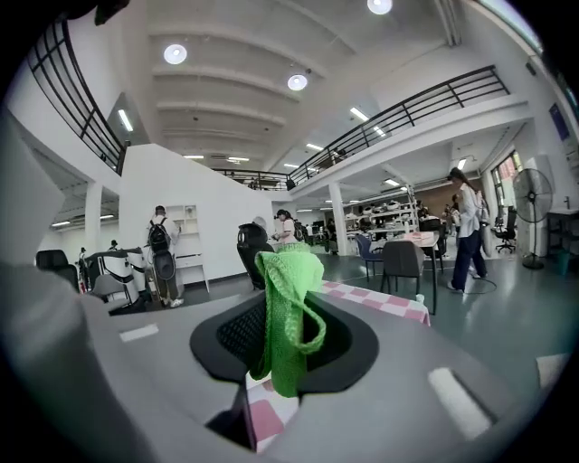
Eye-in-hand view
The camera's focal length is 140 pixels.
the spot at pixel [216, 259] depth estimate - 9.6 ft.
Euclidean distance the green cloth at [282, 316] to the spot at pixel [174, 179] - 12.3 ft.
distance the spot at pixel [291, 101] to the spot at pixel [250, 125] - 6.8 ft.
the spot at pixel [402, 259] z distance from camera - 3.7 ft.
